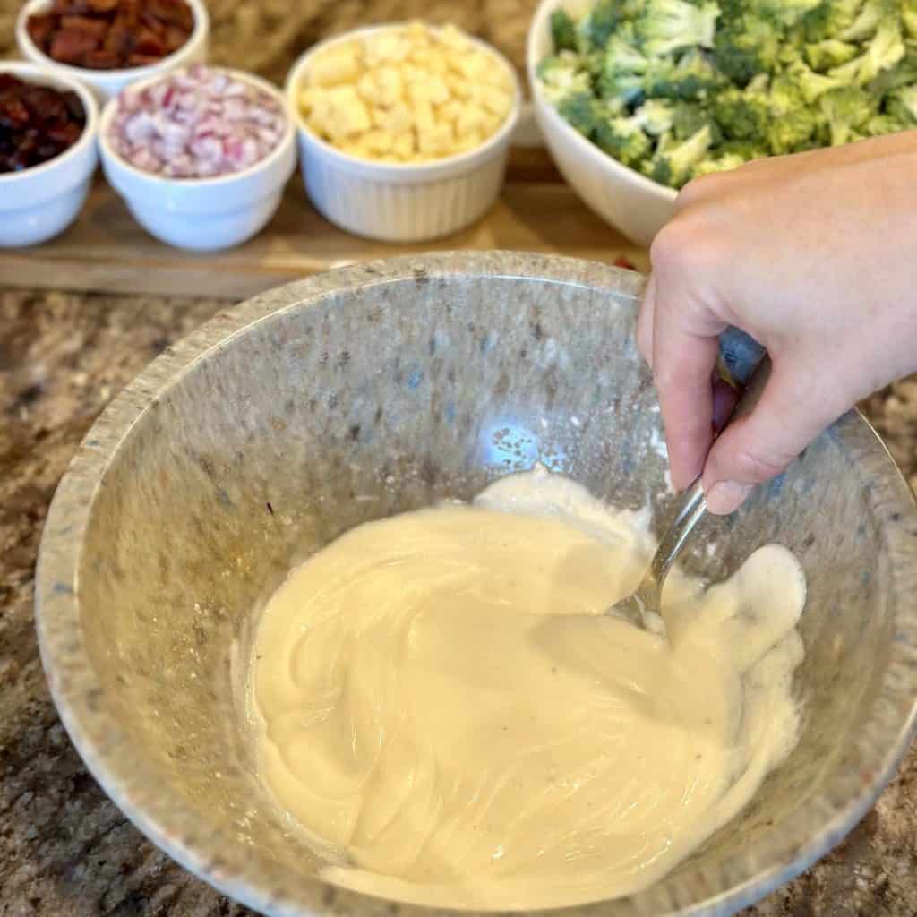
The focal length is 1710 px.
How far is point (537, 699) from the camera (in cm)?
57.5
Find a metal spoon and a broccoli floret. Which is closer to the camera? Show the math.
Metal spoon: pixel (693, 503), depth ≈ 58.4 cm
Broccoli floret: pixel (681, 77), depth ≈ 70.4 cm
Compare the depths: 58.4 < 70.4
Closer to the camera: metal spoon
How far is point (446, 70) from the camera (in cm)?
75.7
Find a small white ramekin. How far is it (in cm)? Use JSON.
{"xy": [401, 184], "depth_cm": 72.8}
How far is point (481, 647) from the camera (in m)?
0.59
